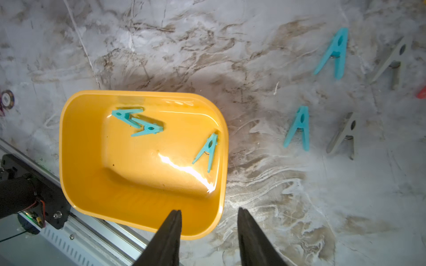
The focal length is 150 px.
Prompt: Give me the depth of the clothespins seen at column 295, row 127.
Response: Estimated at 19.7cm.

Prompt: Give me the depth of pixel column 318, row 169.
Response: Estimated at 20.4cm.

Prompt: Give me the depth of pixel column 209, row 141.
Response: Estimated at 22.4cm.

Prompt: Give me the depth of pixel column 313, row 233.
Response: Estimated at 20.9cm.

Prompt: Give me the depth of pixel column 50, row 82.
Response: Estimated at 30.4cm.

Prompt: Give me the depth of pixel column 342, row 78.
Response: Estimated at 19.2cm.

